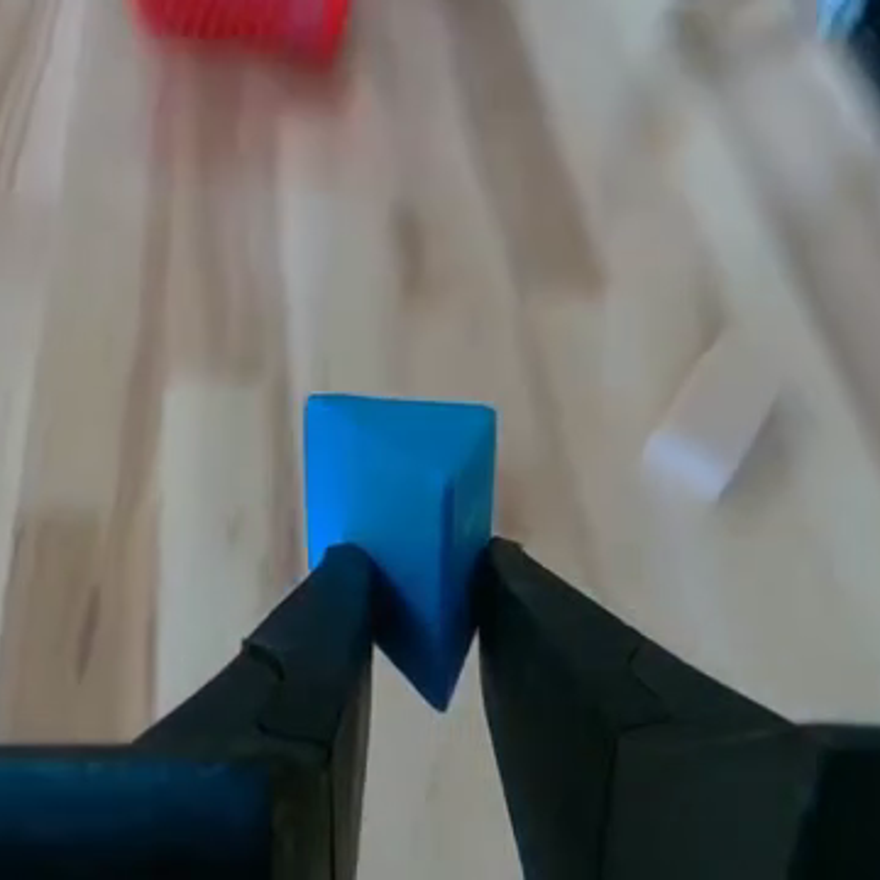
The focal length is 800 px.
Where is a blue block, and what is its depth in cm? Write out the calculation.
Pixel: (399, 453)
Edges: (386, 655), (402, 401)
Size in the image = √((402 - 386)² + (655 - 401)²) = 255 px
Actual size ≈ 3.4 cm
Distance = focal length · actual size / size in the image = 800 · 3.4 / 255 = 10.7 cm
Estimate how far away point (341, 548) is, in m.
0.10
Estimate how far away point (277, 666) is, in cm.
7.0
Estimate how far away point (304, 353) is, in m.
0.29
